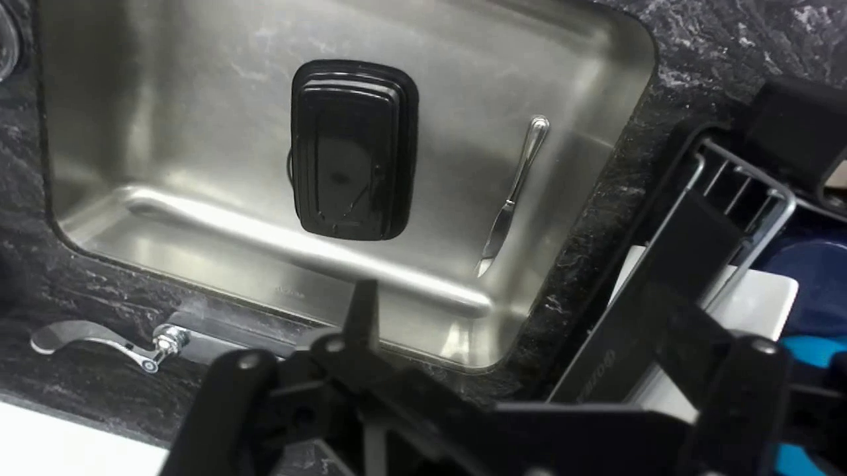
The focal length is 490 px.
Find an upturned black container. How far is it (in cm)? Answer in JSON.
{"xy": [351, 152], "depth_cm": 57.4}
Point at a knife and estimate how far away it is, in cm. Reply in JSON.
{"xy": [513, 198], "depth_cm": 60.4}
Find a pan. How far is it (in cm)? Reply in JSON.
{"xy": [818, 347], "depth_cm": 29.2}
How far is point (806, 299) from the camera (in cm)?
29.7
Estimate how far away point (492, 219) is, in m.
0.632
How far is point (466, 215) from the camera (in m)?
0.633
